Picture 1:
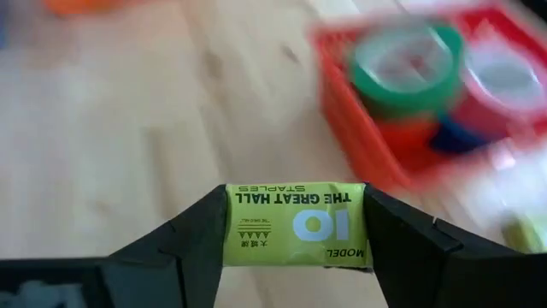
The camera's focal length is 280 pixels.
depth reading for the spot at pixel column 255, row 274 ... 6.1 in
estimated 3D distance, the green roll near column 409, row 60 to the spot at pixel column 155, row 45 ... 7.6 in
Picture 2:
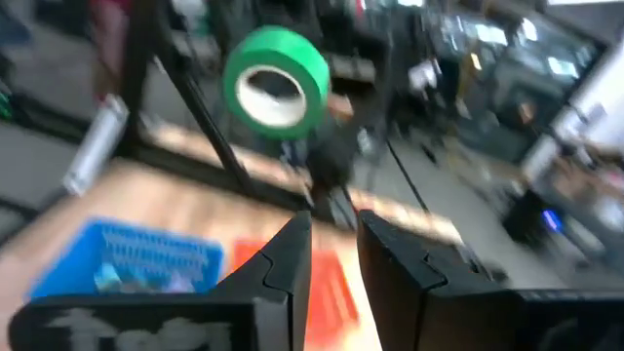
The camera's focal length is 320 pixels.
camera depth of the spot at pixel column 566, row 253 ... 113.3 in
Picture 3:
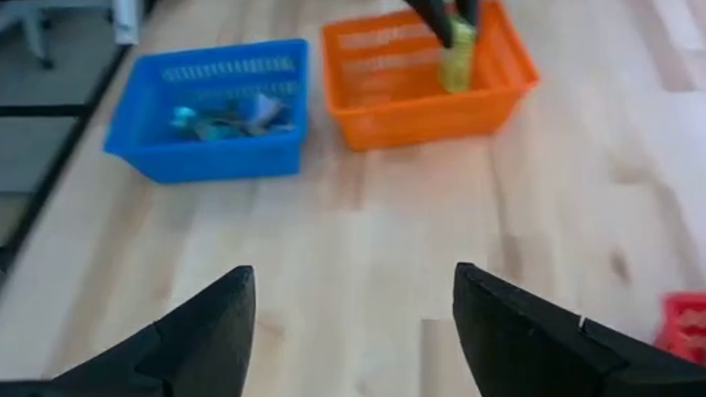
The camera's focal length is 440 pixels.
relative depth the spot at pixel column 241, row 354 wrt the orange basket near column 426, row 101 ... -9.2 in
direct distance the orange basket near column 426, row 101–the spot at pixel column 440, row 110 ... 0.6 in
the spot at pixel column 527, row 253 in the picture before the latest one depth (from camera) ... 112.2 in
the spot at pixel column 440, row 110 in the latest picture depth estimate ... 13.1 in
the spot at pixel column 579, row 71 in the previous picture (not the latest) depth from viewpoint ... 154.5 in
